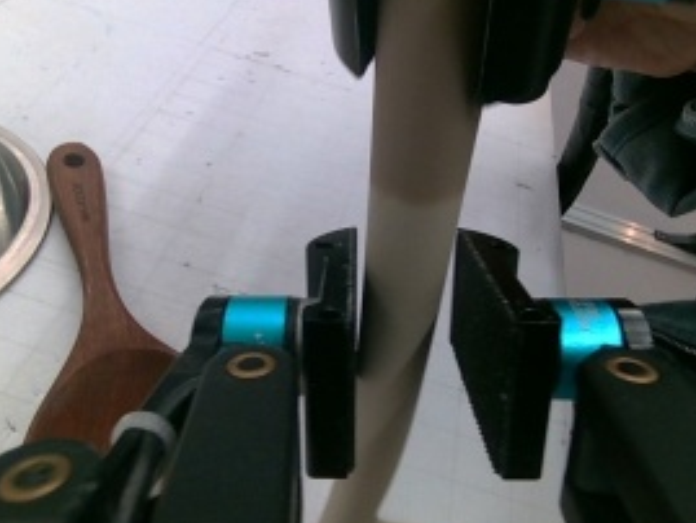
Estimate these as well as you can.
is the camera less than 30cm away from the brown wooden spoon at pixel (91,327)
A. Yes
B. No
A
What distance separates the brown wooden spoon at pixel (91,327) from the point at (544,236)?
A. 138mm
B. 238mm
B
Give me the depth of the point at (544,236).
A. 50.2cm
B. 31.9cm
B
